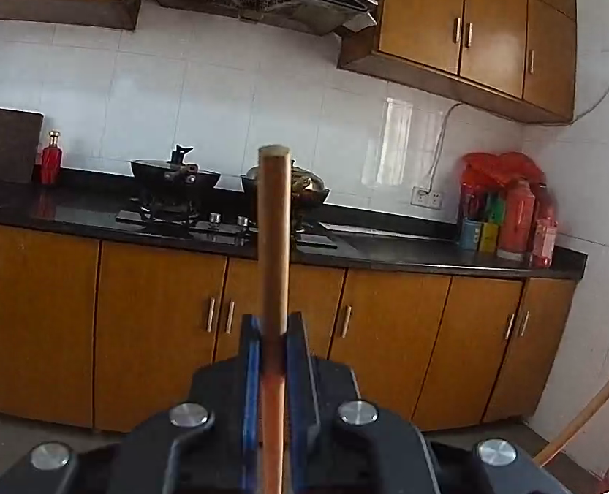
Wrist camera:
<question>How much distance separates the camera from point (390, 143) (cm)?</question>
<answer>approximately 204 centimeters</answer>
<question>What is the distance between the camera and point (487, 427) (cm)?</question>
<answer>approximately 192 centimeters</answer>
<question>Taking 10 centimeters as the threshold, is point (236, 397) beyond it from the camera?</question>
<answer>no</answer>
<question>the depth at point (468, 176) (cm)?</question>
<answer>approximately 209 centimeters</answer>
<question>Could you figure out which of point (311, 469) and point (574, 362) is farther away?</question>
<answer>point (574, 362)</answer>
